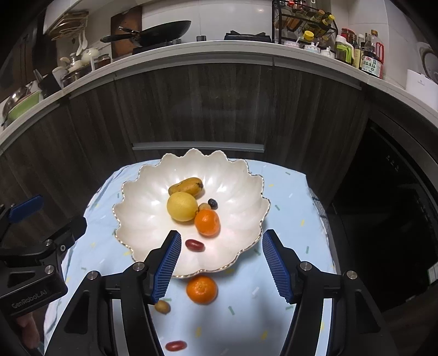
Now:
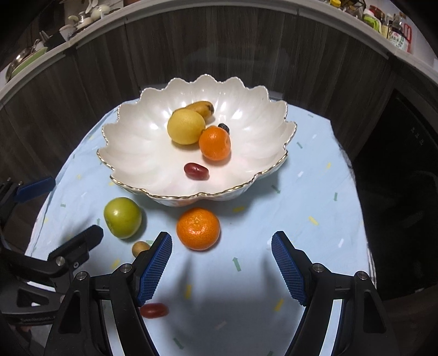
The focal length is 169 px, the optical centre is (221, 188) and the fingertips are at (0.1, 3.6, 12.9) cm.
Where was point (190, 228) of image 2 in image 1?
[196, 291]
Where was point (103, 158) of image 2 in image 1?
[118, 238]
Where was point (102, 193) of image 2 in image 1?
[118, 262]
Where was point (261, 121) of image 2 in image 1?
[243, 194]
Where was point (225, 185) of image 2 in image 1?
[218, 257]
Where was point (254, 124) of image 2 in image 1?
[237, 196]
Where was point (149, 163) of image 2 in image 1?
[155, 238]
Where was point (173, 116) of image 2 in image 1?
[171, 199]
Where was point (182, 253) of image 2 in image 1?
[191, 306]
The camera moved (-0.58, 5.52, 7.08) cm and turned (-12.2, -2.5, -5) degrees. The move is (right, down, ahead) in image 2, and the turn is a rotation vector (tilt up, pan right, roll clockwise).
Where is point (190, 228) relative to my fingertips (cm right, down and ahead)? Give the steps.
In image 1: (196, 291)
Lens distortion: too large to triangulate
Depth by eye ≈ 15.8 cm
Right of the camera = (x − centre x) × depth ÷ focal length = (190 − 221) × 15.8 ÷ 169 = -2.9 cm
Down from the camera = (y − centre y) × depth ÷ focal length = (228 − 188) × 15.8 ÷ 169 = 3.7 cm
From the fingertips = (right, down, depth) − fingertips = (-2.9, 3.7, 15.8) − (0.1, 3.6, 12.9) = (-3.0, 0.1, 2.9) cm
Is that point where the fingertips would close? no
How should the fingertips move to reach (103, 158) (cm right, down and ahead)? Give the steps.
In image 1: (118, 238)
Lens distortion: too large to triangulate
Depth by eye ≈ 16.7 cm
Right of the camera ≈ -14.5 cm
Down from the camera ≈ -3.6 cm
From the fingertips = (right, down, depth) − fingertips = (-14.5, -3.6, 16.7) − (0.1, 3.6, 12.9) = (-14.6, -7.2, 3.8) cm
Is that point where the fingertips would close? no
